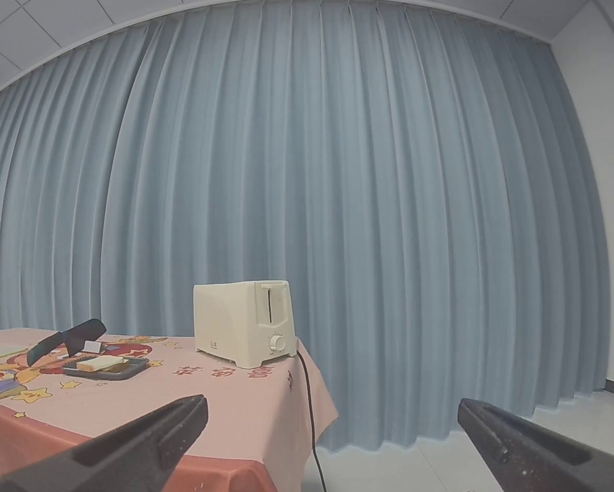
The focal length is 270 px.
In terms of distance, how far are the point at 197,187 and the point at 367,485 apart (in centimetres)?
164.4

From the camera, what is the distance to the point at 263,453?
0.674 feet

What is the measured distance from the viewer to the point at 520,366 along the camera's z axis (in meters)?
1.17

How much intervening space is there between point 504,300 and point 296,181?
1.28 m

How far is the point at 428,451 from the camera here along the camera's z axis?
1.07 meters

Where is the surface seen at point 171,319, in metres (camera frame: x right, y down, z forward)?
(-0.689, 0.357, 1.260)

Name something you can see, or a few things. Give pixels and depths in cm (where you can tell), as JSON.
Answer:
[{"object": "toaster", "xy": [244, 324], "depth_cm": 47.2}, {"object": "cable", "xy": [320, 463]}]

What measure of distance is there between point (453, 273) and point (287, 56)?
156.5cm

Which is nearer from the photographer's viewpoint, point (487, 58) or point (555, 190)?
point (555, 190)

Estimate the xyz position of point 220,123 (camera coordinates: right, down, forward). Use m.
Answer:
(-0.479, -0.677, 1.406)

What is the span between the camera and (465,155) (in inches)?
51.87

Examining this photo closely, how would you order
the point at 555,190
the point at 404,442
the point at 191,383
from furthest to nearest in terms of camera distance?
the point at 555,190 > the point at 404,442 > the point at 191,383

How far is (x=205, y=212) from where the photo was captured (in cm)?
131.2

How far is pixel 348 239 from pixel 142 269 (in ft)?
3.56

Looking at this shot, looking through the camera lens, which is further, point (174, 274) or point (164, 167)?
point (164, 167)

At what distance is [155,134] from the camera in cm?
140.4

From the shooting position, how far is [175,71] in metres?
1.48

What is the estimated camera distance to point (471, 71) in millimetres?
1387
